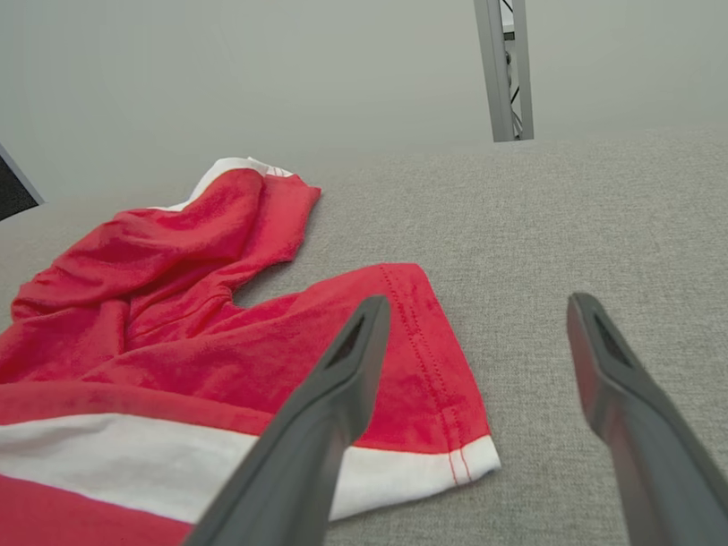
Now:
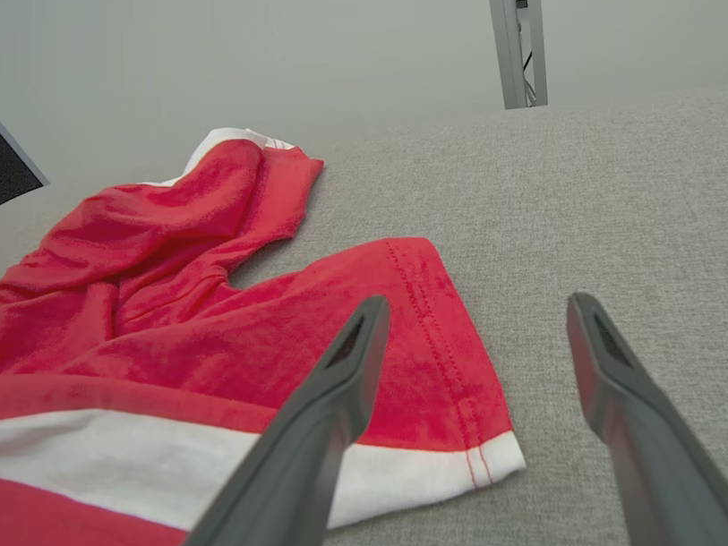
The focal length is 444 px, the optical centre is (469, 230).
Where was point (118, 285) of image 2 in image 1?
[129, 303]
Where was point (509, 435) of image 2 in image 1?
[487, 439]
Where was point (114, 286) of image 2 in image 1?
[125, 304]
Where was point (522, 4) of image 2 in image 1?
[509, 36]
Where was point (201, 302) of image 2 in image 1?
[207, 319]
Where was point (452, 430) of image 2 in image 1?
[437, 434]
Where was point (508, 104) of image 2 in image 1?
[495, 136]
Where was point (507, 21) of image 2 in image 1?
[495, 53]
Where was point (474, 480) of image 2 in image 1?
[455, 478]
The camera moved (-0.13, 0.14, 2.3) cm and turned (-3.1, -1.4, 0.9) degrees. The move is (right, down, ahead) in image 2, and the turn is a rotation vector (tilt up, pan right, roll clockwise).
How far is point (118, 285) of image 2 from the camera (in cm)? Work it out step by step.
In image 1: (129, 303)
Lens distortion: too large to triangulate
Depth by eye ≈ 21.5 cm
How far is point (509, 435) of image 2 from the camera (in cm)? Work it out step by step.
In image 1: (487, 439)
Lens distortion: small
Corrected for the turn = (487, 439) rotated by (3.1, 1.4, -0.9) degrees = (500, 410)
Disparity in y = 410 - 435 = -25 px
Pixels from centre = 410 - 230 = 180 px
Depth = (focal length · move down - pixels from centre · move ahead) / disparity = (444 · 0.14 - 180 · 2.3) / (-25) = (62.16 - 414) / (-25) = -351.84 / (-25) = 14.1 cm
